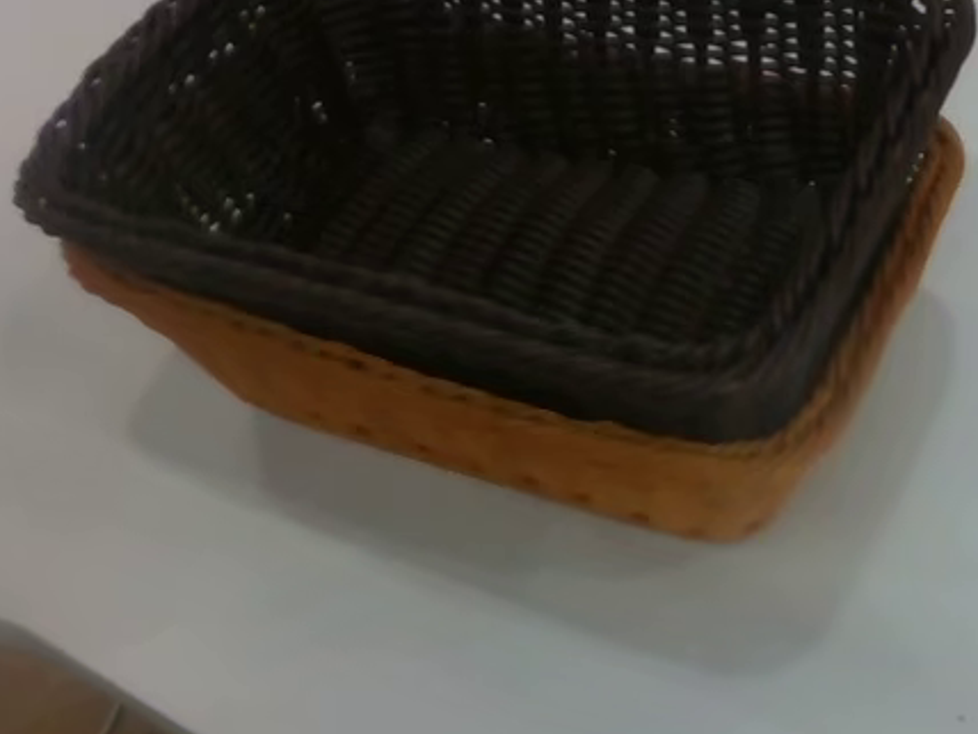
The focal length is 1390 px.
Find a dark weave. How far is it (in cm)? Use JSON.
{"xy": [592, 188], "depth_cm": 62.9}
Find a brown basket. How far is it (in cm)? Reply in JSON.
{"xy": [677, 485], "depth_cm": 47.7}
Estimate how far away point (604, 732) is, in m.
0.492
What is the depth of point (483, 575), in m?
0.535
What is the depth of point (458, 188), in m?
0.635
